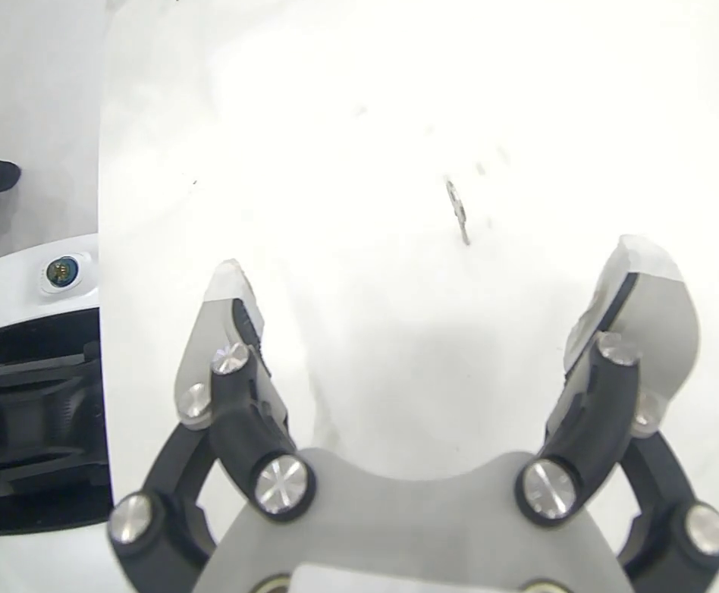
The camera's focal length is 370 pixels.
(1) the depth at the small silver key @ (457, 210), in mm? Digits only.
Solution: 164
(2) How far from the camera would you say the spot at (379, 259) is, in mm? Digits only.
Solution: 174
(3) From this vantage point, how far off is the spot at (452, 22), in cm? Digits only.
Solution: 17.5
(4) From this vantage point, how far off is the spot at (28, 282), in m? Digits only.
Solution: 0.634
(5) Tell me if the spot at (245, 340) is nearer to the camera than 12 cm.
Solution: yes
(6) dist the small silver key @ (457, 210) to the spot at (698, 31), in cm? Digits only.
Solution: 15.0
